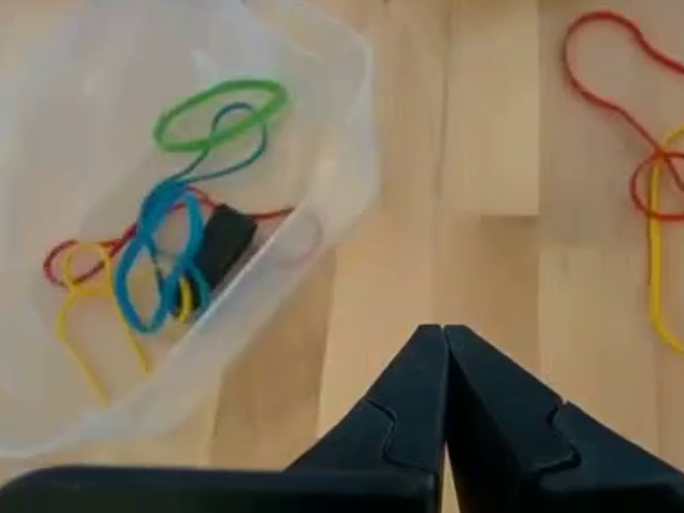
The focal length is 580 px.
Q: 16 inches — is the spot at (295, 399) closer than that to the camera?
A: Yes
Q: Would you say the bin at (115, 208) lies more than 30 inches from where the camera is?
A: No
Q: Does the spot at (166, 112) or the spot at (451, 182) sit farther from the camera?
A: The spot at (166, 112)
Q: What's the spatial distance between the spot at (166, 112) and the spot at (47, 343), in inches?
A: Approx. 5 inches
